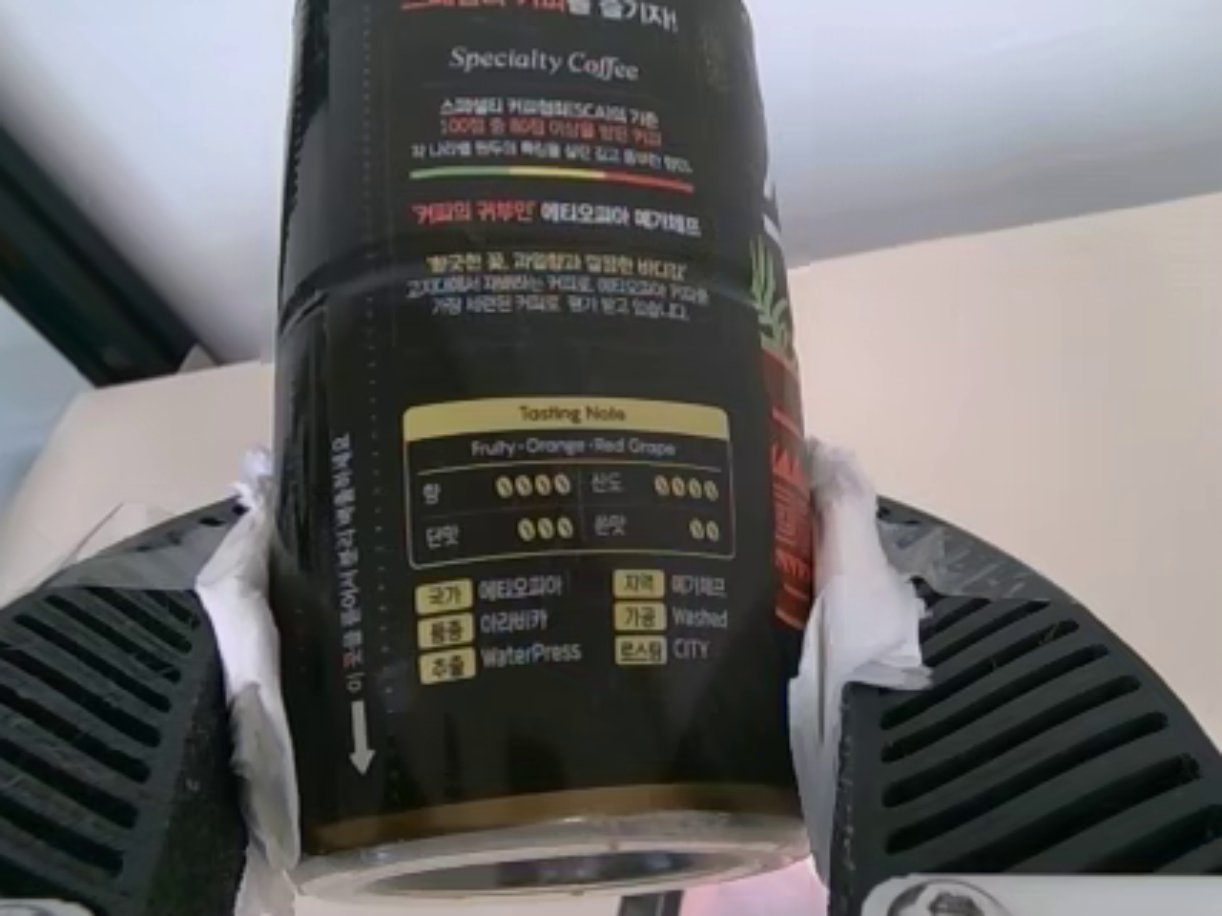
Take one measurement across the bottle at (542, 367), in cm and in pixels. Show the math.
Physical size ≈ 5.0 cm
Endpoints: (276, 367), (794, 367)
Size in pixels = 794 - 276 = 518 px
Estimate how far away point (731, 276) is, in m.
0.107
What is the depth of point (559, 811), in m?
0.090
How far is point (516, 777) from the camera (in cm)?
9.0
